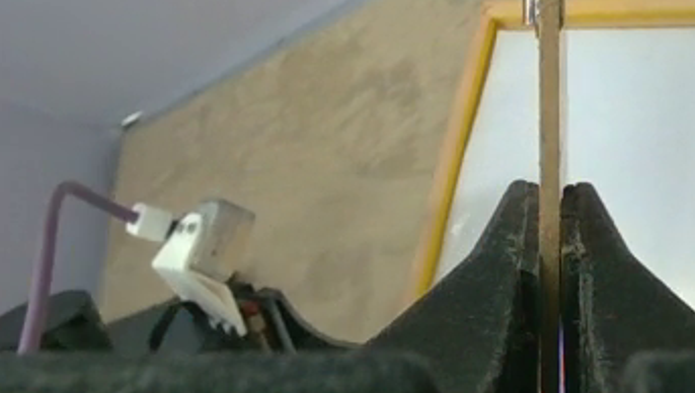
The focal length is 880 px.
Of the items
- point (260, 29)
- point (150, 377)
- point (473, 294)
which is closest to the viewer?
point (150, 377)

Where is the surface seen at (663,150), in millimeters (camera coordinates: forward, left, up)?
(503, -188, 26)

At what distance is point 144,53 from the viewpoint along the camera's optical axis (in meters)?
0.932

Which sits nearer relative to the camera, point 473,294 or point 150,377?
point 150,377

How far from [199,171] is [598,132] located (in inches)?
18.08

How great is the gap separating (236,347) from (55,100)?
1.910ft

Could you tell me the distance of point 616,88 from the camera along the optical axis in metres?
0.541

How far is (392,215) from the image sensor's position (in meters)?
0.675

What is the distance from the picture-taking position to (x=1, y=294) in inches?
38.15

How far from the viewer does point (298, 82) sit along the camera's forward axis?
32.12 inches

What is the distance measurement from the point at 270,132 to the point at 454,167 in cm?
24.2

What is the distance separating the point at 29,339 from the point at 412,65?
0.353m

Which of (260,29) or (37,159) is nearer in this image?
(260,29)

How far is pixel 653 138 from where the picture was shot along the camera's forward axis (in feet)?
1.678

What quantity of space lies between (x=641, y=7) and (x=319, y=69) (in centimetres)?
33.3

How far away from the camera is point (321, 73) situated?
2.608ft

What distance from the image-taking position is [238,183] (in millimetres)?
842

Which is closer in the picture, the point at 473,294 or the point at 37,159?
the point at 473,294

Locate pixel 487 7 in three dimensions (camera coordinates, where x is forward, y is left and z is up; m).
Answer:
(0.636, -0.102, 0.139)

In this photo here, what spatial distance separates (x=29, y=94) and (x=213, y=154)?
25.1cm

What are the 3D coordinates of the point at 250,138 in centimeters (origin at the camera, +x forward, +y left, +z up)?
(84.7, 8.4, 5.4)

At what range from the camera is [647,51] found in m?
0.530

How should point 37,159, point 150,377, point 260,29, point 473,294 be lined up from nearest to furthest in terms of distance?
point 150,377
point 473,294
point 260,29
point 37,159
